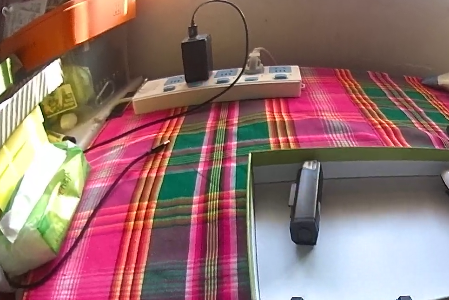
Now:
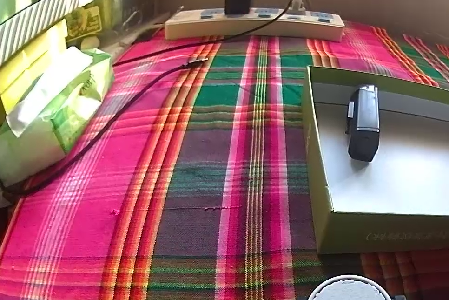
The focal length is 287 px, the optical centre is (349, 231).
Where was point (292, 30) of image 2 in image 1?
[250, 92]
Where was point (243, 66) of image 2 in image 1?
[202, 146]
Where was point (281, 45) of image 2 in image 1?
[241, 111]
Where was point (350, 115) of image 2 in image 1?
[290, 202]
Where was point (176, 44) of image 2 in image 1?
[144, 120]
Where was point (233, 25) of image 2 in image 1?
[193, 95]
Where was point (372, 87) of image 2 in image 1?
[314, 164]
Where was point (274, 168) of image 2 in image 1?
[227, 265]
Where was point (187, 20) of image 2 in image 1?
[151, 94]
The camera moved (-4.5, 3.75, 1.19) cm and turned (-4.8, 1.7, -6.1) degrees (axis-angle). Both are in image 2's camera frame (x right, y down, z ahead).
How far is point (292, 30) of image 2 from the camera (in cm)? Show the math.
In image 1: (250, 92)
Lens distortion: too large to triangulate
Depth by eye ≈ 30.4 cm
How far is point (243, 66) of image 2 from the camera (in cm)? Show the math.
In image 1: (202, 146)
Lens distortion: too large to triangulate
Depth by eye ≈ 24.0 cm
